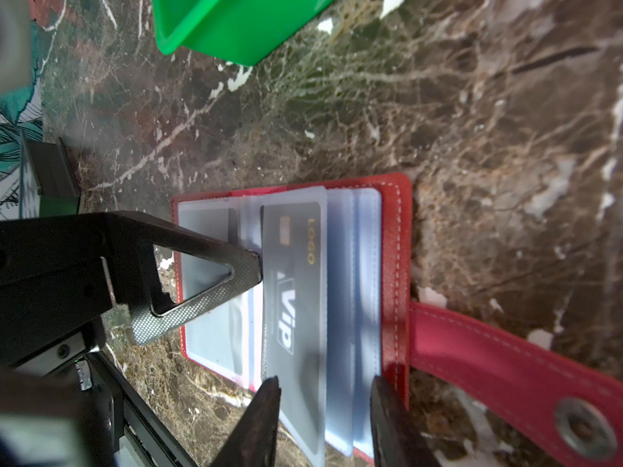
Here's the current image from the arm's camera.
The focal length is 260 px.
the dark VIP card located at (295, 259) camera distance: 0.11m
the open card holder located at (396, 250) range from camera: 0.09m
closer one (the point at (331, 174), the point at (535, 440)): the point at (535, 440)
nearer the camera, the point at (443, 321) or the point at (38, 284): the point at (443, 321)
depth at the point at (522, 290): 0.07m
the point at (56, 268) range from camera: 0.11m
